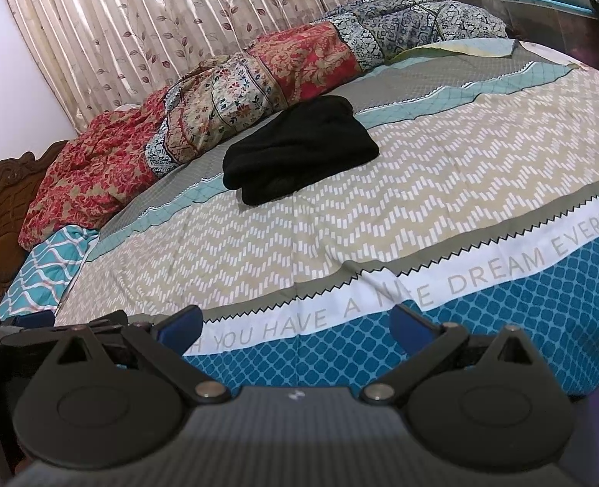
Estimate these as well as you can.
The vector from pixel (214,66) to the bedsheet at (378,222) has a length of 94 centimeters.
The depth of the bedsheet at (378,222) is 29 centimeters.
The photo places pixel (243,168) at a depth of 40 centimeters.
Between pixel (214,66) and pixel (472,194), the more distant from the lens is pixel (214,66).
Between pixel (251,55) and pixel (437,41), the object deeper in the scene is pixel (251,55).
